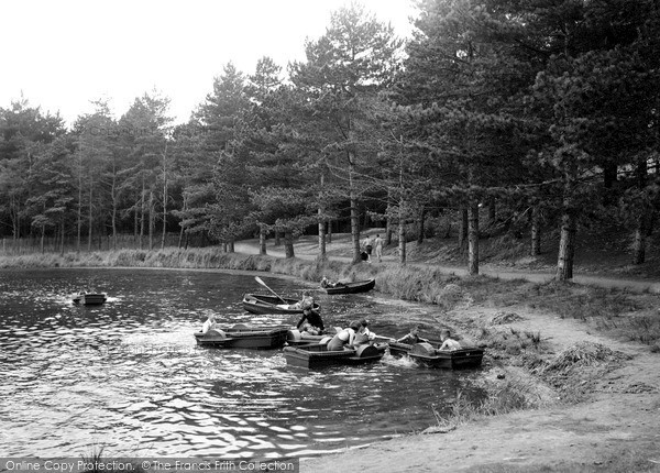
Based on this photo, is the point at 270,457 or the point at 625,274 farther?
the point at 625,274

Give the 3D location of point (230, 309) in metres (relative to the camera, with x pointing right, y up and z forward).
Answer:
(-5.22, -3.83, 31.02)

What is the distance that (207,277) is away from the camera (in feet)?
163

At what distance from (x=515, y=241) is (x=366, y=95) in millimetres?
14260

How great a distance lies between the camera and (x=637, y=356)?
14930 mm

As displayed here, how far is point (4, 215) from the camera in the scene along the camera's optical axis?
78938 mm

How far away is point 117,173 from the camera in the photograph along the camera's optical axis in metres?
72.0

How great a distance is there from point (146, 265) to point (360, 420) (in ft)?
172

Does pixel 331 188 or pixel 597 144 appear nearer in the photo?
pixel 597 144

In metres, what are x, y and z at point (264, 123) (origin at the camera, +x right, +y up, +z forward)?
(-5.90, 10.16, 53.34)

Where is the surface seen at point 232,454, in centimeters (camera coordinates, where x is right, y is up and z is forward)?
(-177, -397, 1077)

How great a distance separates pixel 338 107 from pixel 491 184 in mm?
15965

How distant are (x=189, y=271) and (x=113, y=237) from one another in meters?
24.0

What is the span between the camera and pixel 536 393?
46.0ft

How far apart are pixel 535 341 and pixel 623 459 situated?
10077 mm

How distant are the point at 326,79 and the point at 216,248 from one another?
2947cm

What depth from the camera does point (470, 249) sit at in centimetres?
3166

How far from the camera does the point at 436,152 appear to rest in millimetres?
25797

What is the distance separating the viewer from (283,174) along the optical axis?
4919 centimetres

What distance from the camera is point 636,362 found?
1453 centimetres

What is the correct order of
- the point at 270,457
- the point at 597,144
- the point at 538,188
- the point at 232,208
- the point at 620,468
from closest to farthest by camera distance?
the point at 620,468 < the point at 270,457 < the point at 597,144 < the point at 538,188 < the point at 232,208

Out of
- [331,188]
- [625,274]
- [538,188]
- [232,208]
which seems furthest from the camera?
[232,208]

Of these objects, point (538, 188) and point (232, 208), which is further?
point (232, 208)
